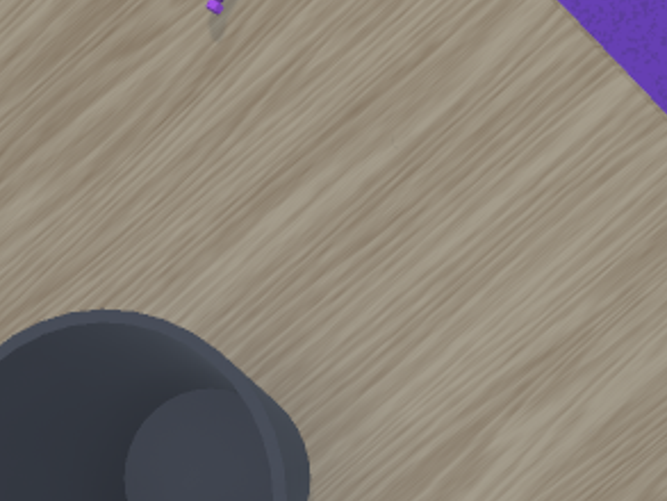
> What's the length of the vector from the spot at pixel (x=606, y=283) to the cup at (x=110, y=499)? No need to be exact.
I get 16 cm.
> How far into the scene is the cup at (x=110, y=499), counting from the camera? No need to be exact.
It's 34 cm away.
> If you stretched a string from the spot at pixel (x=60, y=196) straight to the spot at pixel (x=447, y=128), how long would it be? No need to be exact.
roughly 12 cm
